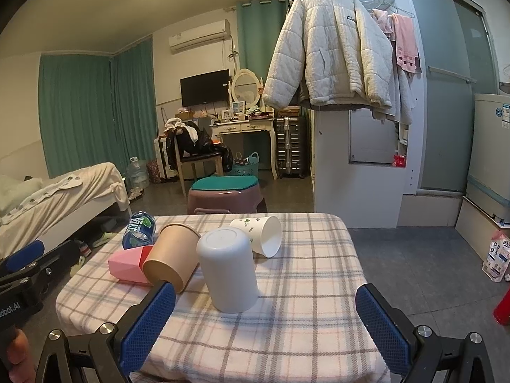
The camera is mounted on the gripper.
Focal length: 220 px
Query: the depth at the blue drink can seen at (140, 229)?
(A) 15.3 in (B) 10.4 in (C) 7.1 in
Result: (A)
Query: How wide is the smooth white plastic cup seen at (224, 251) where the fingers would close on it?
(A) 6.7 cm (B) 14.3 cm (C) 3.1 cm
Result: (A)
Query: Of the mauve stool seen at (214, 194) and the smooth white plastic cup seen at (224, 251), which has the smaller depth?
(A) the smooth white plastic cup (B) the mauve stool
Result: (A)
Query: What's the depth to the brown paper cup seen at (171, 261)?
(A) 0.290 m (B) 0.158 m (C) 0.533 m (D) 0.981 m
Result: (A)
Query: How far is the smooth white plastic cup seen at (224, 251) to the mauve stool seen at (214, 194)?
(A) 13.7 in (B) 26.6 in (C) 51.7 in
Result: (B)
